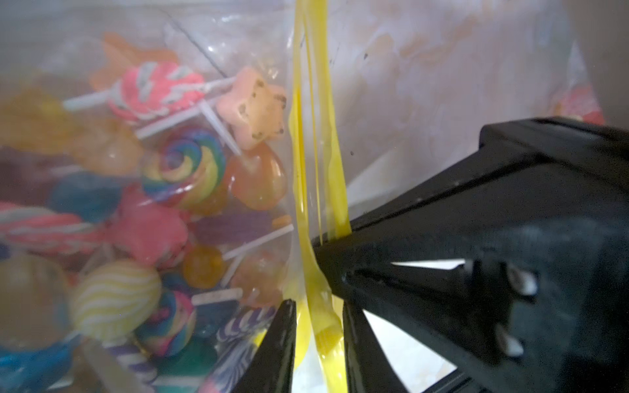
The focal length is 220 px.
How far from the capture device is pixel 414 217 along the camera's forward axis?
7.2 centimetres

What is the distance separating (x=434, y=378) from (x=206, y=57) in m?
0.241

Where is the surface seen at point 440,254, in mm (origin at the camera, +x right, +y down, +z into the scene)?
(35, 17, 61)

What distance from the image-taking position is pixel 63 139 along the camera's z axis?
2.48 inches

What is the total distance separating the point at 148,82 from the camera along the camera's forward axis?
69 millimetres

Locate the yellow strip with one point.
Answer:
[337, 190]

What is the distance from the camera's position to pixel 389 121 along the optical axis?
10.5 centimetres

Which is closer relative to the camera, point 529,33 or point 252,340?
point 252,340

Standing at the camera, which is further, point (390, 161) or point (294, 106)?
point (390, 161)

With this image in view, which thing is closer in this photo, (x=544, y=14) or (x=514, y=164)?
(x=514, y=164)

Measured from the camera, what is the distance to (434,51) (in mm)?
105

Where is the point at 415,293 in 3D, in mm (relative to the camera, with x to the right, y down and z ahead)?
(38, 37, 84)

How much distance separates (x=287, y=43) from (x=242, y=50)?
0.055 feet

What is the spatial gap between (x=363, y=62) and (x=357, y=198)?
0.057m

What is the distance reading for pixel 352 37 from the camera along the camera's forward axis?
90mm

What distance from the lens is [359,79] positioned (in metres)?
0.095

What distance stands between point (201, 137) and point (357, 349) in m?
0.082

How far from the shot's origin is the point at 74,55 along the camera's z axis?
0.206 feet
